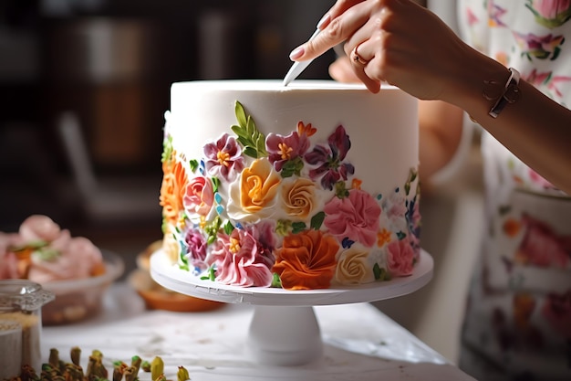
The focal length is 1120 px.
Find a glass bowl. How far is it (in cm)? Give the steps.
Pixel: (80, 294)
Opposite edges: (43, 322), (123, 262)
Apparent span = √((123 − 43)² + (322 − 262)²) = 100 px
Actual span ≈ 10.7 cm
Depth = focal length × actual span / apparent span = 1120 × 10.7 / 100 = 119.8 cm
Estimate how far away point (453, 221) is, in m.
1.556
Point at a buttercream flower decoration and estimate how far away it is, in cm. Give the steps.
Pixel: (172, 191)
Opposite edges: (163, 230), (175, 159)
Apparent span = √((175 − 163)² + (230 − 159)²) = 72 px
Actual span ≈ 6.8 cm
Depth = focal length × actual span / apparent span = 1120 × 6.8 / 72 = 105.8 cm
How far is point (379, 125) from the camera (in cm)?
101.9
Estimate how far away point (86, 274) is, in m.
1.204
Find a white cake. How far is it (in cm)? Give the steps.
Pixel: (290, 183)
Opposite edges: (164, 174), (418, 192)
Apparent span = √((418 − 164)² + (192 − 174)²) = 255 px
Actual span ≈ 22.8 cm
Depth = focal length × actual span / apparent span = 1120 × 22.8 / 255 = 100.1 cm
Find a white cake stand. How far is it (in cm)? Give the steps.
Pixel: (285, 308)
Opposite edges: (153, 278), (421, 286)
Apparent span = √((421 − 153)² + (286 − 278)²) = 268 px
Actual span ≈ 25.8 cm
Depth = focal length × actual span / apparent span = 1120 × 25.8 / 268 = 107.8 cm
